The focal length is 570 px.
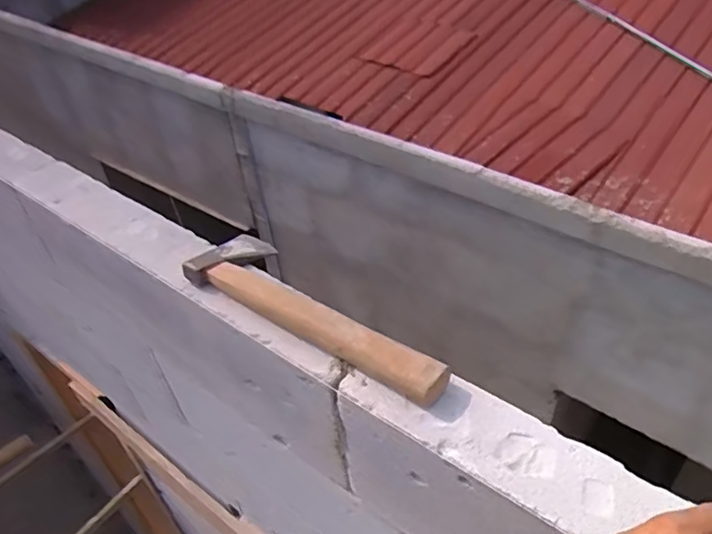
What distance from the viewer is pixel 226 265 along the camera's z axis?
2.039 ft

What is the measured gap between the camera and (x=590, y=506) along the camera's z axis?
413 millimetres

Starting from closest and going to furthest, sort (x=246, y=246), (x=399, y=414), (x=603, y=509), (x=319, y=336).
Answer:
1. (x=603, y=509)
2. (x=399, y=414)
3. (x=319, y=336)
4. (x=246, y=246)

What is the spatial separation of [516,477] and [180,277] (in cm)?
40.0

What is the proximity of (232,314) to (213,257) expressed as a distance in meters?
0.076

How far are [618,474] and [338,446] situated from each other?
271 millimetres

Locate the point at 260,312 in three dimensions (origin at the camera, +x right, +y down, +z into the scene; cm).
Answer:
(-9.7, 4.7, 59.1)

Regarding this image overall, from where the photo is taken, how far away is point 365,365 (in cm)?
50.8

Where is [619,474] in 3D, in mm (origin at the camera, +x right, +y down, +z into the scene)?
(201, 159, 431)

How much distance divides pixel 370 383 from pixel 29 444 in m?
1.870

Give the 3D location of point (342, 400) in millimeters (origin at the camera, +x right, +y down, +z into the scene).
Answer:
(-13, 121, 523)

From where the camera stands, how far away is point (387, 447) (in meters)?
0.516

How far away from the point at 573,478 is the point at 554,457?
0.070 feet

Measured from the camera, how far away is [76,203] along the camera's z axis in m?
0.806

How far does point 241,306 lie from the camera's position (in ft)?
2.006

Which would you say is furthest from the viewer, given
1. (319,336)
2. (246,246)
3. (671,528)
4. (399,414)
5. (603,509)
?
(246,246)

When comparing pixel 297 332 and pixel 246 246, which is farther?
pixel 246 246

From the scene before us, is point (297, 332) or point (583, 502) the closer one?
point (583, 502)

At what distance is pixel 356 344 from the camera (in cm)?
51.5

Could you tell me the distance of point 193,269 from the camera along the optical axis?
0.625 metres

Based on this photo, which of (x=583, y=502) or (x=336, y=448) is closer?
(x=583, y=502)

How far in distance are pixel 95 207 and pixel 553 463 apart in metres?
0.663

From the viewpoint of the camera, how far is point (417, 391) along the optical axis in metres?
0.478
